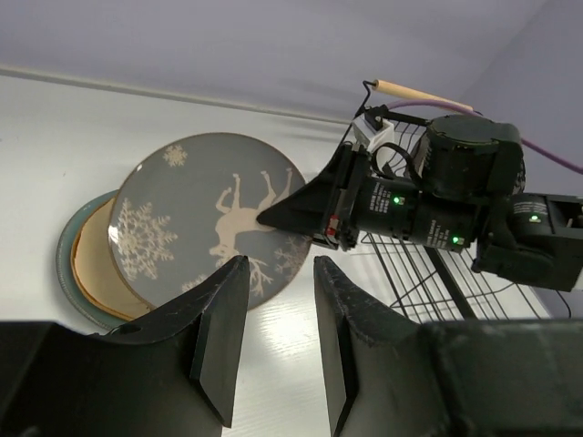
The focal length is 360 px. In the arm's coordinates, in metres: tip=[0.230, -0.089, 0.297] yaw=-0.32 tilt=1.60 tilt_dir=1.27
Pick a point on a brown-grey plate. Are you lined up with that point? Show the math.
Brown-grey plate: at (185, 211)
Where the gripper would land if it went straight down: (174, 415)
Offset right in the image ≈ -0.041 m, after correcting for the viewing angle (in raw pixels, the point is right of the landing spot)
Offset up in the image ≈ 0.175 m
Image right, in the arm's axes = (cos(yaw), sin(yaw)) = (cos(-0.32), sin(-0.32)) = (0.949, -0.315)
Image up, in the arm's axes = (-sin(yaw), cos(yaw)) = (0.315, 0.949)
Move = offset right * image right + offset up * image up = -0.041 * (0.949, -0.315) + 0.175 * (0.315, 0.949) = (0.016, 0.179) m
Goal = tip + move = (0.230, -0.089) + (0.016, 0.179) = (0.246, 0.090) m
Length of the move = sqrt(0.016^2 + 0.179^2) = 0.180 m
Lined up (within 0.02 m)? 0.180 >= 0.02, so no
